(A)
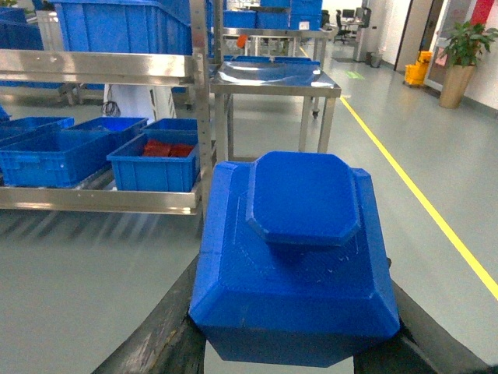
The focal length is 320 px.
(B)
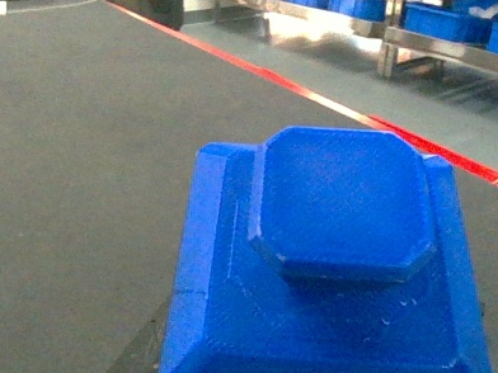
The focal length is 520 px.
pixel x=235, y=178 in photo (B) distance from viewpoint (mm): 81
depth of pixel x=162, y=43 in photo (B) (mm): 1070
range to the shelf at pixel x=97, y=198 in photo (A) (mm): 1352
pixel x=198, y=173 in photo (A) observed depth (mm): 1516
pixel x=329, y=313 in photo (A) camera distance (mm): 65
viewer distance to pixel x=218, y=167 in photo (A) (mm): 83
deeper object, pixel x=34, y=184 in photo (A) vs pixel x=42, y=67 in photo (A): pixel x=34, y=184 in photo (A)
